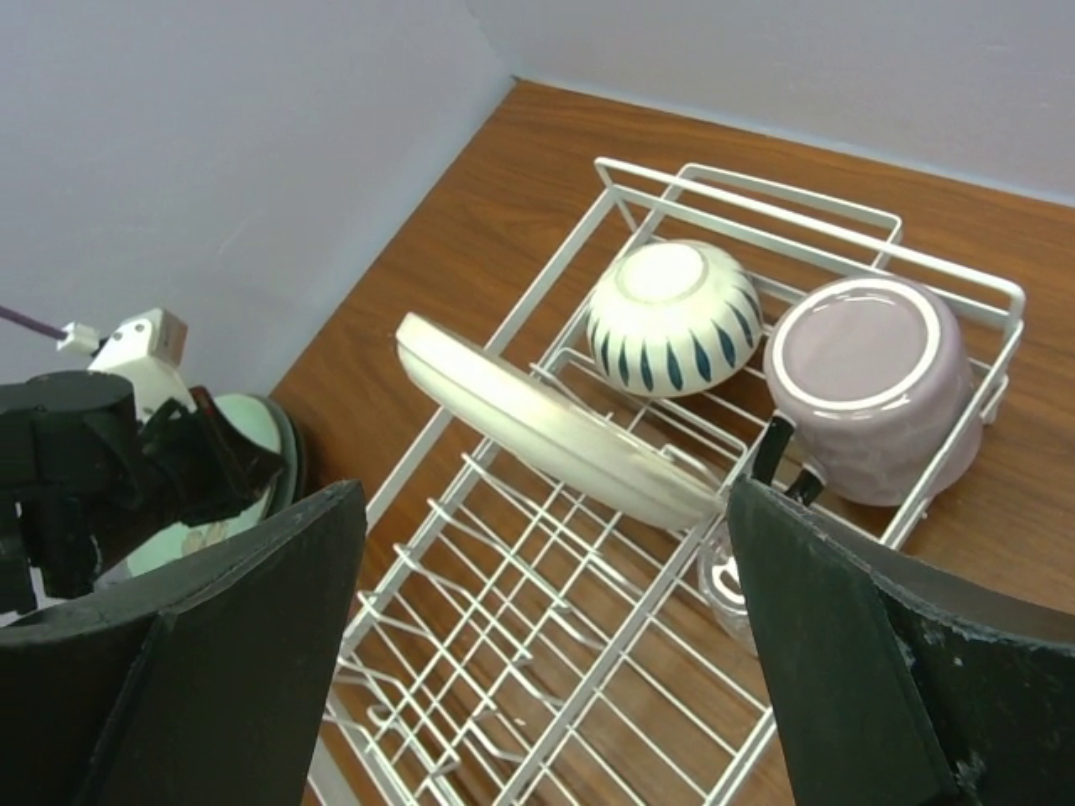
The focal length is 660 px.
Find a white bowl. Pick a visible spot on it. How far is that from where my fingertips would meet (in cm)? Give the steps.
Where the fingertips would meet: at (544, 492), depth ≈ 14.9 cm
White bowl: at (674, 328), depth ≈ 38.6 cm
Forward = object depth − fingertip depth = 38.6 − 14.9 = 23.7 cm
Right of the fingertips ≈ 7.3 cm
Down from the fingertips ≈ -6.7 cm
Straight-line distance = √(forward² + right² + down²) = √(23.7² + 7.3² + (-6.7)²) = 25.7 cm
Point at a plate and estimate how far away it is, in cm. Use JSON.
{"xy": [524, 415], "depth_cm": 25.7}
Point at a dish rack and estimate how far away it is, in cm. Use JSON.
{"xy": [534, 655], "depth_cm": 44.5}
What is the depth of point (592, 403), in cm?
51.2
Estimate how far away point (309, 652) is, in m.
0.115
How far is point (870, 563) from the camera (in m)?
0.092
